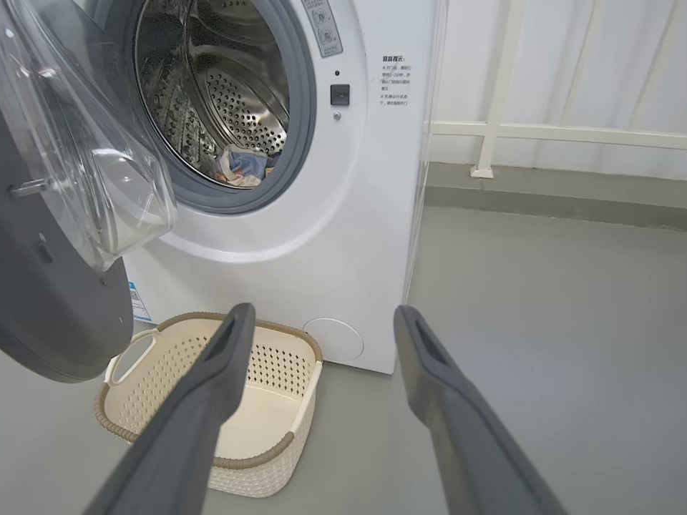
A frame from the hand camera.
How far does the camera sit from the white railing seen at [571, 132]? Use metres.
1.039 m.
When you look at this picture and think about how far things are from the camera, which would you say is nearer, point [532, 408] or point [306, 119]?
Point [306, 119].
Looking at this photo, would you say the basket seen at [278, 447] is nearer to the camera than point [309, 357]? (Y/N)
Y.
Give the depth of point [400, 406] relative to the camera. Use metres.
0.545 m.
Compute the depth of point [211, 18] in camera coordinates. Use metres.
0.623 m.
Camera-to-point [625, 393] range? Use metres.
0.567 m.
